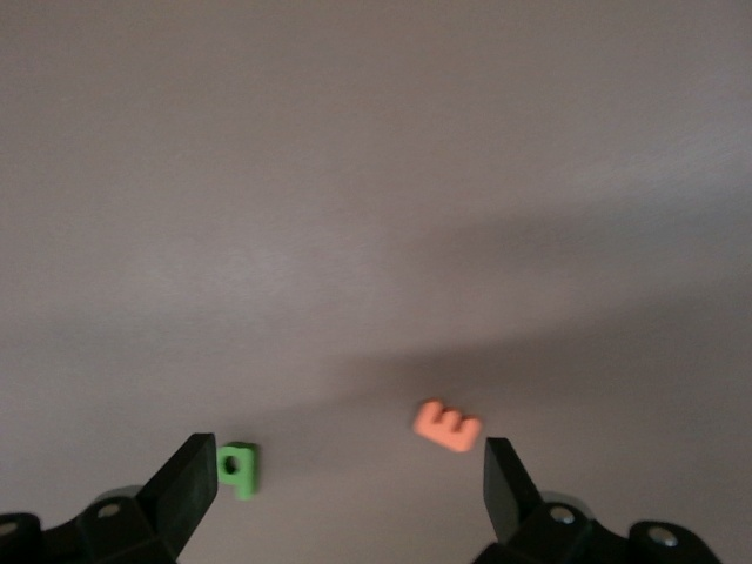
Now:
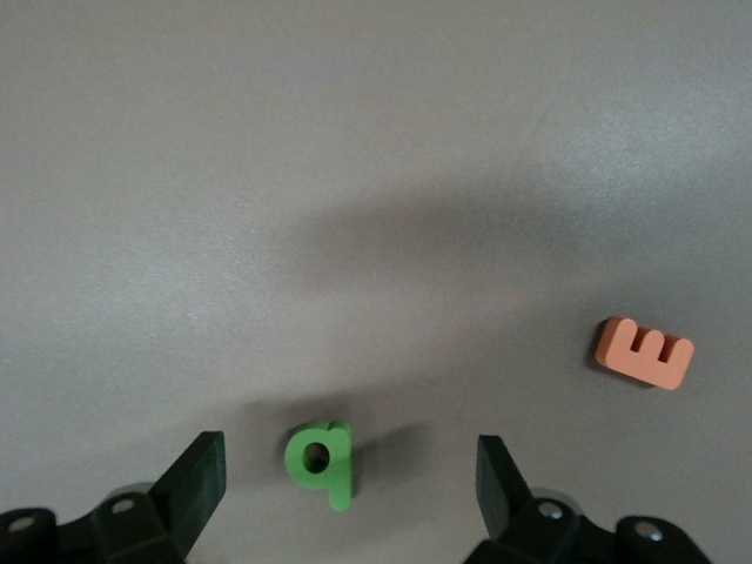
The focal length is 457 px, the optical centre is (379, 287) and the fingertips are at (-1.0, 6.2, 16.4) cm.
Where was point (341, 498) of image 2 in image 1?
[245, 492]
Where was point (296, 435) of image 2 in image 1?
[220, 449]
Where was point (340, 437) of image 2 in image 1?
[248, 454]
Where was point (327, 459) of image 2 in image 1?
[241, 466]
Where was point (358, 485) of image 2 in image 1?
[260, 486]
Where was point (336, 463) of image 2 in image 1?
[245, 470]
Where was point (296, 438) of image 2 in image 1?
[220, 450]
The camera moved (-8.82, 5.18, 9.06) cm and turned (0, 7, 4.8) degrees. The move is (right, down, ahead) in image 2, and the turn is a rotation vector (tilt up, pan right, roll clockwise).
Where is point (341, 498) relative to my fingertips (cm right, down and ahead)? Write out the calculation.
In image 1: (245, 492)
Lens distortion: small
Corrected for the turn = (245, 492) rotated by (0, -7, -4.8) degrees = (201, 514)
Parallax in x = 201 − 341 = -140 px
Pixels from centre = 201 − 379 = -178 px
Depth = (focal length × move right − pixels from centre × move ahead) ÷ parallax = (457 × (-8.82) − (-178) × 9.06) ÷ (-140) = (-4030.74 − (-1612.68)) ÷ (-140) = -2418.06 ÷ (-140) = 17.3 cm
Right of the camera = (x − centre x) × depth ÷ focal length = (341 − 379) × 17.3 ÷ 457 = -1.4 cm
Down from the camera = (y − centre y) × depth ÷ focal length = (498 − 287) × 17.3 ÷ 457 = 8.0 cm
Offset = (right, down, depth) − fingertips = (-1.4, 8.0, 17.3) − (-1.0, 6.2, 16.4) = (-0.4, 1.8, 0.9) cm
Would closing now pinch that exact spot? no
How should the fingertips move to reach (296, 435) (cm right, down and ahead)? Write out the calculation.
In image 1: (220, 449)
Lens distortion: small
Corrected for the turn = (220, 449) rotated by (0, -7, -4.8) degrees = (170, 473)
Parallax in x = 170 − 296 = -126 px
Pixels from centre = 170 − 379 = -209 px
Depth = (focal length × move right − pixels from centre × move ahead) ÷ parallax = (457 × (-8.82) − (-209) × 9.06) ÷ (-126) = (-4030.74 − (-1893.54)) ÷ (-126) = -2137.2 ÷ (-126) = 17.0 cm
Right of the camera = (x − centre x) × depth ÷ focal length = (296 − 379) × 17.0 ÷ 457 = -3.1 cm
Down from the camera = (y − centre y) × depth ÷ focal length = (435 − 287) × 17.0 ÷ 457 = 5.5 cm
Offset = (right, down, depth) − fingertips = (-3.1, 5.5, 17.0) − (-1.0, 6.2, 16.4) = (-2.1, -0.7, 0.6) cm
Would closing now pinch that exact spot? maybe
